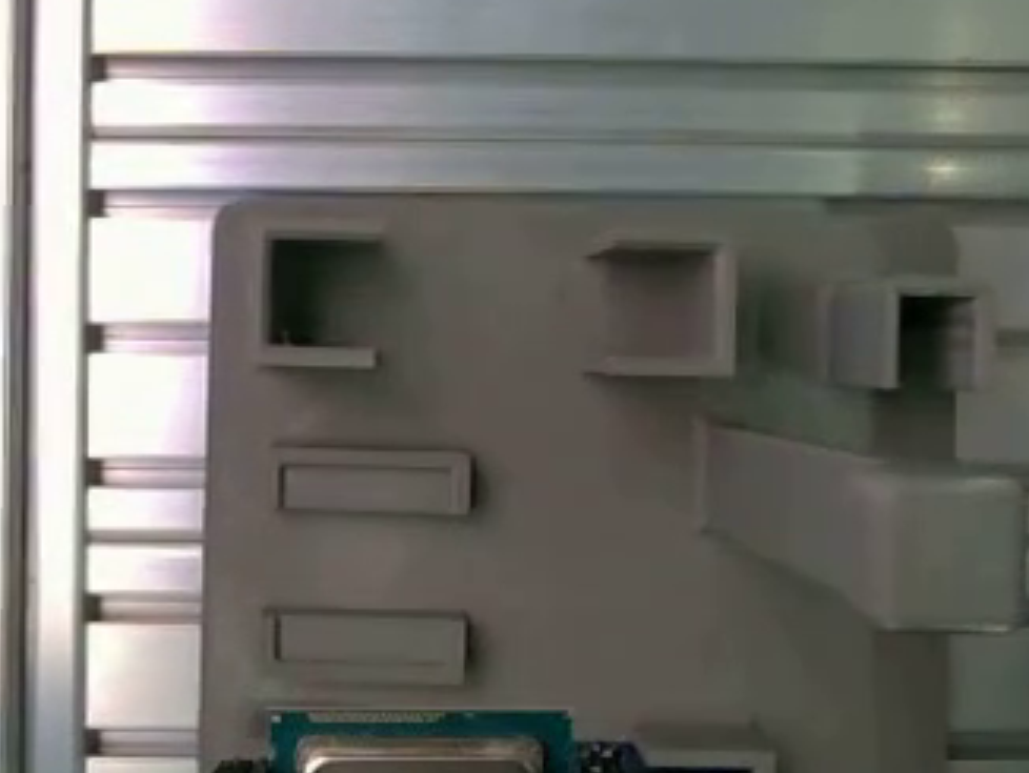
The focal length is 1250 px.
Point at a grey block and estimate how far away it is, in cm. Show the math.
Pixel: (920, 544)
Edges: (851, 603), (877, 461)
Span in pixels = √((877 - 851)² + (603 - 461)²) = 144 px
True span ≈ 2.7 cm
Distance from the camera = focal length × true span / span in pixels = 1250 × 2.7 / 144 = 23.4 cm
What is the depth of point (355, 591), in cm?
36.0
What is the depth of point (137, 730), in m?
0.37
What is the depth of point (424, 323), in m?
0.36
